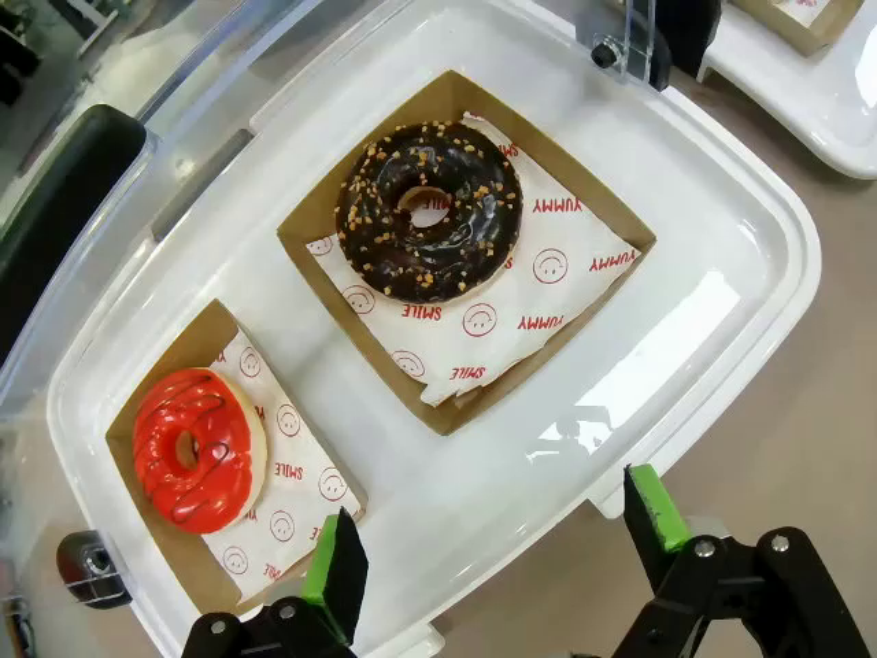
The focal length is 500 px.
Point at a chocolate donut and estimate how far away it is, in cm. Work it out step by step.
Location: (430, 263)
Opposite edges: (348, 258), (509, 164)
Apparent span = sqrt((509 - 348)^2 + (258 - 164)^2) = 186 px
True span: about 8.9 cm
Depth = focal length * true span / apparent span = 500 * 8.9 / 186 = 23.9 cm
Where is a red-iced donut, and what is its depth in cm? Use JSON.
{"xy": [199, 435], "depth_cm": 24.0}
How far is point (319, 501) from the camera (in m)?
0.25
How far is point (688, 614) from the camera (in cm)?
6.6
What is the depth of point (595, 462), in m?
0.22
